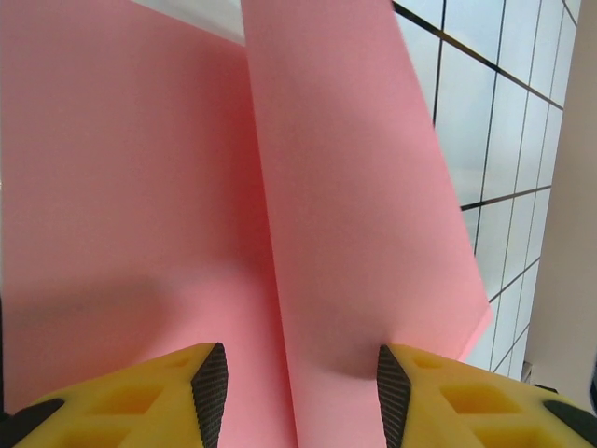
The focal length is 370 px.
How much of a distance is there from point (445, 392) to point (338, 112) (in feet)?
0.214

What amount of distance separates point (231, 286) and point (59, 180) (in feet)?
0.190

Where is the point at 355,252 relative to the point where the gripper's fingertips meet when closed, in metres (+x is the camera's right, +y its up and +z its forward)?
(0.014, 0.027, 0.003)

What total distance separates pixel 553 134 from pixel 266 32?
0.498m

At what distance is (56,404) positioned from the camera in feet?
0.204

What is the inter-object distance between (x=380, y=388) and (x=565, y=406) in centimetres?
4.1

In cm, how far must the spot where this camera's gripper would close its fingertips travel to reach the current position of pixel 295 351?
1.1

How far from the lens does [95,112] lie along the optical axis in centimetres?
8.2

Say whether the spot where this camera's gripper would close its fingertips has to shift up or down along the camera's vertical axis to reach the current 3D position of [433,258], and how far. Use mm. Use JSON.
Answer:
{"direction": "up", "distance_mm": 25}

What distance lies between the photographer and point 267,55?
8.5 cm

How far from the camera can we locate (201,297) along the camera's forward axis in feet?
0.363

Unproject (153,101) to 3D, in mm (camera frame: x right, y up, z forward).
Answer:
(-36, 31, 91)

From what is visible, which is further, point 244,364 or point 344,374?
point 244,364

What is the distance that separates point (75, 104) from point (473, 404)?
0.102 meters

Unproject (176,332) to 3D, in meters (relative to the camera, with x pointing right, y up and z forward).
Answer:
(-0.035, -0.031, 0.106)

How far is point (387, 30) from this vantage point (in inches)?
3.55

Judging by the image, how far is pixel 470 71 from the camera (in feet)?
0.768

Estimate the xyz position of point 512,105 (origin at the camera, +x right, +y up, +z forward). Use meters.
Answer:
(0.184, 0.103, 0.311)

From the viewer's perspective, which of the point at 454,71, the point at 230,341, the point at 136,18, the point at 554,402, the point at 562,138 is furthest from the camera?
the point at 562,138

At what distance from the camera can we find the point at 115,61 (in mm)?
83

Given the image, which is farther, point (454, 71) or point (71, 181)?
point (454, 71)

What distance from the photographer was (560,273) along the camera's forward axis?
0.569 m

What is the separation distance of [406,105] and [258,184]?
0.051 metres

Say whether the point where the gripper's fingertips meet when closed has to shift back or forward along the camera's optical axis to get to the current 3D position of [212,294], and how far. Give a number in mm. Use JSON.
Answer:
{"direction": "forward", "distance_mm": 20}

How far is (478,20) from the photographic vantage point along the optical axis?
0.230 metres

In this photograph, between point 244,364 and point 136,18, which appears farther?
point 244,364

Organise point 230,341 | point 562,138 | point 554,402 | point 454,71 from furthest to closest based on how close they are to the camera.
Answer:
1. point 562,138
2. point 454,71
3. point 230,341
4. point 554,402
